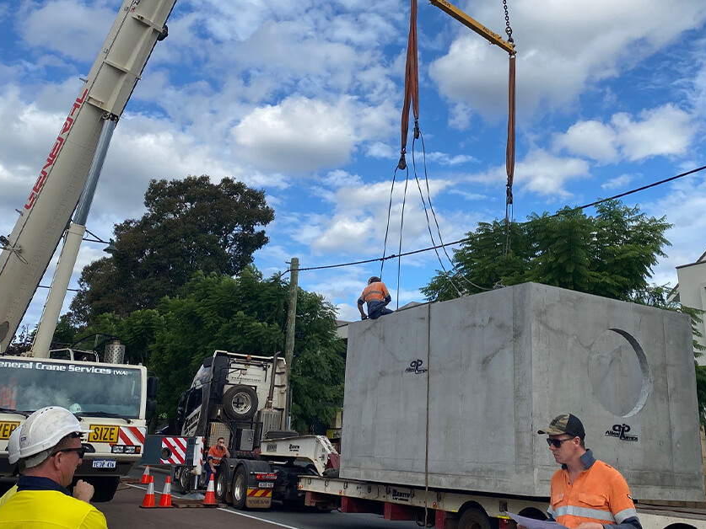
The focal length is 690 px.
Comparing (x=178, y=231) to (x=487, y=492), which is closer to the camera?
(x=487, y=492)

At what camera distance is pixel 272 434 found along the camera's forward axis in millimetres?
16218

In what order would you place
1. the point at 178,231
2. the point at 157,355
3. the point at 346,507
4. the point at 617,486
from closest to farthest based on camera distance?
the point at 617,486 → the point at 346,507 → the point at 157,355 → the point at 178,231

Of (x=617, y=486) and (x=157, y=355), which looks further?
(x=157, y=355)

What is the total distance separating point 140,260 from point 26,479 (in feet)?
149

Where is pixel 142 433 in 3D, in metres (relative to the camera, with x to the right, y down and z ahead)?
(-3.36, 2.70, 11.19)

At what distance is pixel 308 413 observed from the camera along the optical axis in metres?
23.1

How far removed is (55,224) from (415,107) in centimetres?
790

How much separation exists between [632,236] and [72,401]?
1112cm

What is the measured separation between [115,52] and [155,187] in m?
35.4

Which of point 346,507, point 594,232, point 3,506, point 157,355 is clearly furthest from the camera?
point 157,355

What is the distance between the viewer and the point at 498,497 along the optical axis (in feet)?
26.6

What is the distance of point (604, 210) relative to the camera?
15160 millimetres

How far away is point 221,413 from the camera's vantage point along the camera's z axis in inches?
684

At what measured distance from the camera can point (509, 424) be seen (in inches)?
303

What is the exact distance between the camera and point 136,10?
45.1 feet

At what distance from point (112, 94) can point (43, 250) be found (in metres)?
3.30

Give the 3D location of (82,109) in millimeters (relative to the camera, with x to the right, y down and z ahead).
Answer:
(-5191, -2987, 13517)

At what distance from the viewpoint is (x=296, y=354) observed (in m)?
24.5

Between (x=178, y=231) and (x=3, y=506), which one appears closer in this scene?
(x=3, y=506)

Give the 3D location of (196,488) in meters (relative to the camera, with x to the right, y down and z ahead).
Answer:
(-3.93, 5.65, 17.58)

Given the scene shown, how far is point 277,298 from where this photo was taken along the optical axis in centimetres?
2485

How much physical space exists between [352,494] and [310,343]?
13614 mm
